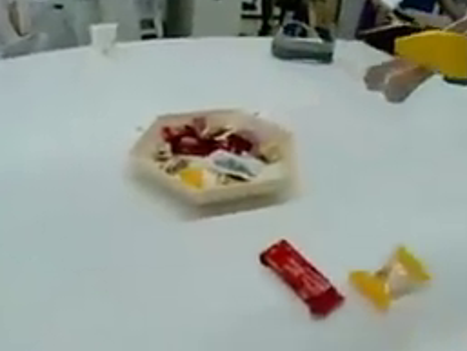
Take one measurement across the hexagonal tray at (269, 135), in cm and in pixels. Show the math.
True span ≈ 20.5 cm
Opposite edges: (134, 165), (293, 149)
Span in the image = √((293 − 134)² + (165 − 149)²) = 160 px
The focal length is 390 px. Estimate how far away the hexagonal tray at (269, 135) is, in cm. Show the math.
Distance from the camera = focal length × true span ÷ span in the image = 390 × 20.5 ÷ 160 = 50.0 cm
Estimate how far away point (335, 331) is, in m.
0.298
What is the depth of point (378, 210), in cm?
44.4
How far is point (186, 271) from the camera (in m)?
0.340
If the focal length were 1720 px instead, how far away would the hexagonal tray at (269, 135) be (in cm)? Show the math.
Distance from the camera = focal length × true span ÷ span in the image = 1720 × 20.5 ÷ 160 = 220.4 cm
